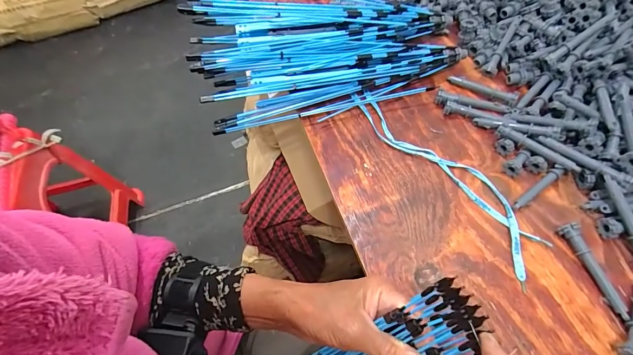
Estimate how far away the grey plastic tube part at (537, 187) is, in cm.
38.6
